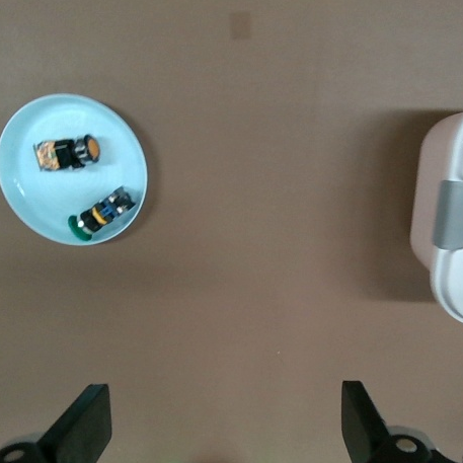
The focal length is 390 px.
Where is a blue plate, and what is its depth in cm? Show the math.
Location: (44, 197)
Endpoints: (71, 94), (71, 244)
Span in the image = 244 - 94 = 150 px
Physical span ≈ 18.4 cm
Depth = focal length * physical span / span in the image = 390 * 18.4 / 150 = 47.8 cm
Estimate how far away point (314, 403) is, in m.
0.595
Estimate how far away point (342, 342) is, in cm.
56.7
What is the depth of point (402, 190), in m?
0.508
